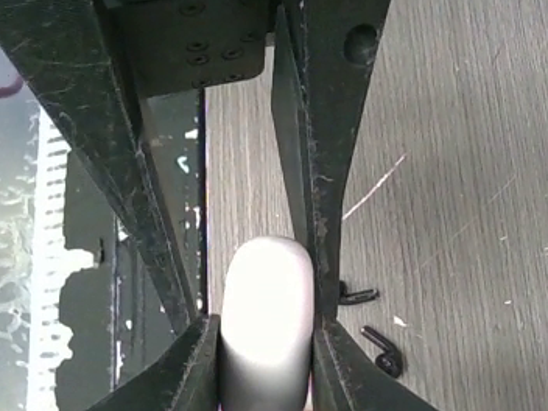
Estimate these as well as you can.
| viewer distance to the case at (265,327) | 0.127 meters |
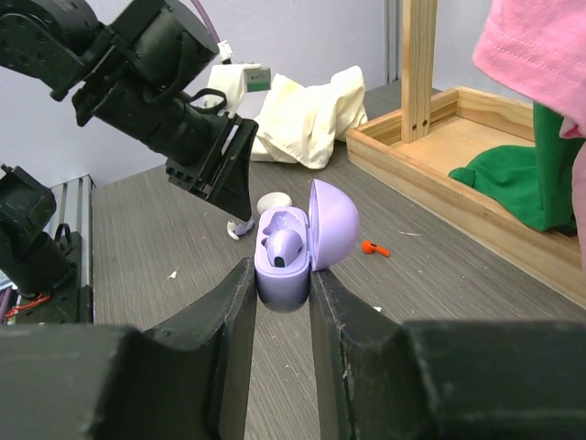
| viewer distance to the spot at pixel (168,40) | 0.277 meters |
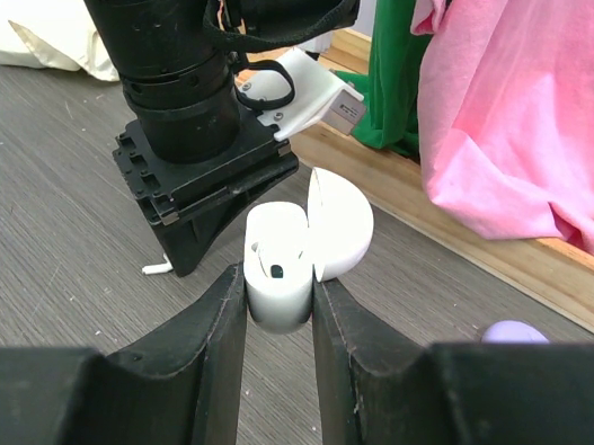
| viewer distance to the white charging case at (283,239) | 0.135 meters |
